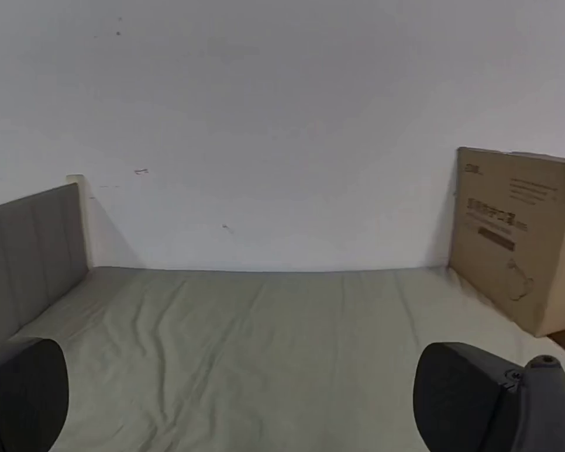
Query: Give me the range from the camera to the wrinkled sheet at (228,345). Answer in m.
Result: 0.803 metres
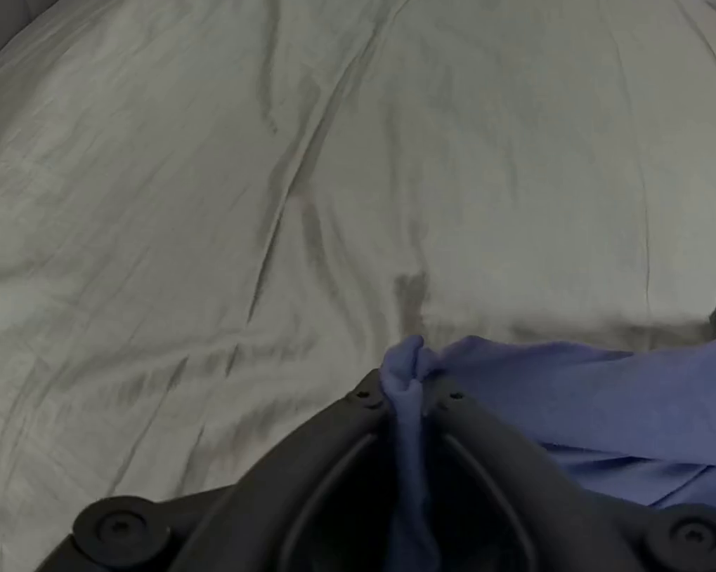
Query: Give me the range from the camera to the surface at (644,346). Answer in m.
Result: 0.212 metres
